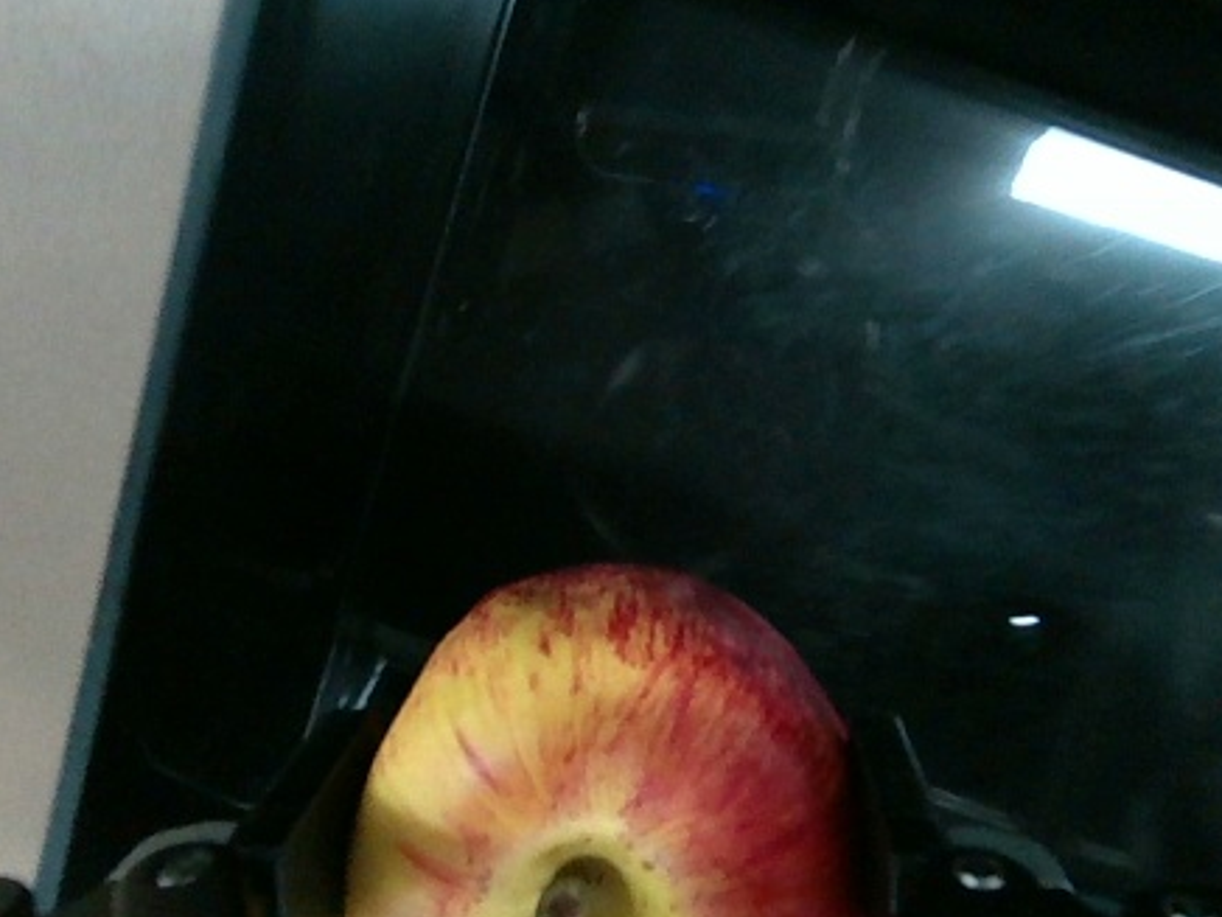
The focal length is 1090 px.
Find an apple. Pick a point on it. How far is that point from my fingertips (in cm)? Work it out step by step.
Where the fingertips would meet: pixel (610, 807), depth ≈ 16.4 cm
Apple: pixel (598, 867), depth ≈ 12.7 cm
Forward = object depth - fingertip depth = 12.7 - 16.4 = -3.7 cm
Right of the fingertips ≈ 0.1 cm
Down from the fingertips ≈ -0.7 cm
Total distance = sqrt(forward^2 + right^2 + down^2) = sqrt((-3.7)^2 + 0.1^2 + (-0.7)^2) = 3.8 cm
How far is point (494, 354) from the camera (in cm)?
23.5
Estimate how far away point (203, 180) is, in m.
0.131
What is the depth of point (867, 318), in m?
0.228
